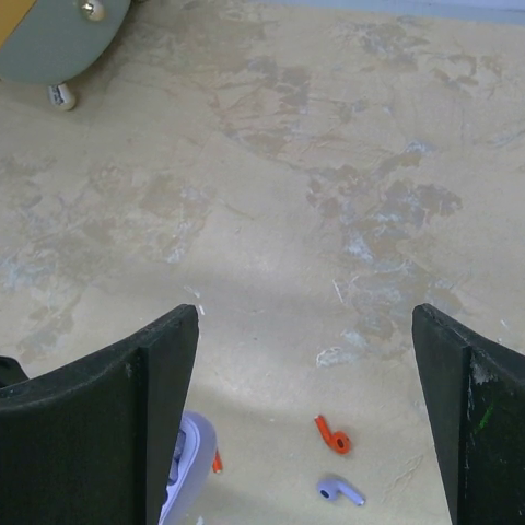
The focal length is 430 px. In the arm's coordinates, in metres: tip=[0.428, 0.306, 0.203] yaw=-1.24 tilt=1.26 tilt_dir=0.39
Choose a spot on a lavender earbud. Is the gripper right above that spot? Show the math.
Lavender earbud: pixel (330, 487)
Where the gripper would land: (356, 374)
Offset right in the picture ≈ -0.021 m
Offset up in the picture ≈ -0.075 m
Picture right, in the arm's axes = (cos(yaw), sin(yaw)) = (cos(-1.24), sin(-1.24)) = (0.325, -0.946)
Picture up, in the arm's axes = (-sin(yaw), cos(yaw)) = (0.946, 0.325)
Move = offset right * picture right + offset up * picture up = -0.021 * (0.325, -0.946) + (-0.075) * (0.946, 0.325) = (-0.078, -0.005) m
Target = tip + move = (0.428, 0.306) + (-0.078, -0.005) = (0.350, 0.301) m
Length of the move = sqrt((-0.078)^2 + (-0.005)^2) = 0.078 m
Lined up (within 0.02 m)? 0.078 >= 0.02, so no
